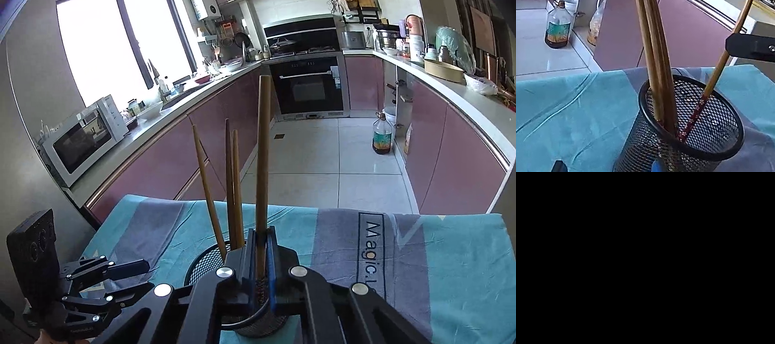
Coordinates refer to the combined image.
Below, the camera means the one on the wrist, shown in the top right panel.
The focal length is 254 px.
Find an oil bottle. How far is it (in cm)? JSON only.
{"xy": [558, 26], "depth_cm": 171.1}
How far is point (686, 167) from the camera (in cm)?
16.8
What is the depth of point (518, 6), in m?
2.196
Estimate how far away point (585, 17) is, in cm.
179.1
